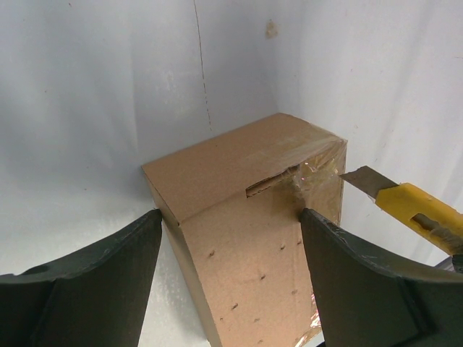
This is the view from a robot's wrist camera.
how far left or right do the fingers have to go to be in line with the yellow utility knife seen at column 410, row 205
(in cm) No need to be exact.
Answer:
right by 8 centimetres
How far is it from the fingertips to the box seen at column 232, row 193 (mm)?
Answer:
roughly 31 millimetres
